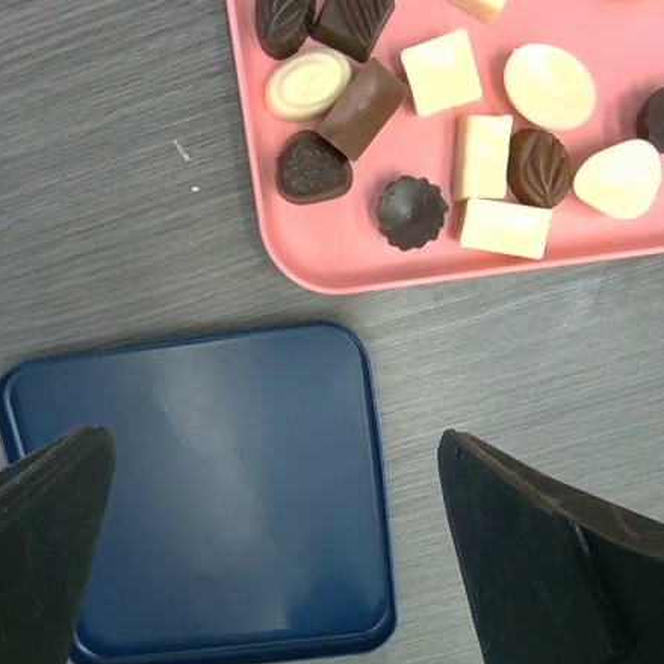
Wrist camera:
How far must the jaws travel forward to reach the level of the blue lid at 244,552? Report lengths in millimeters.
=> Estimated 45 mm.
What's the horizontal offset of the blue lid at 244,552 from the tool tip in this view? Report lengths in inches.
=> Approximately 0.8 in left.
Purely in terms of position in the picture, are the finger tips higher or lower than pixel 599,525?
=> The finger tips are higher in the picture.
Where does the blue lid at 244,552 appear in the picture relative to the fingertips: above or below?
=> The blue lid at 244,552 appears below the fingertips in the picture.
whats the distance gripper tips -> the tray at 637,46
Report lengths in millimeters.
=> Approximately 231 mm.
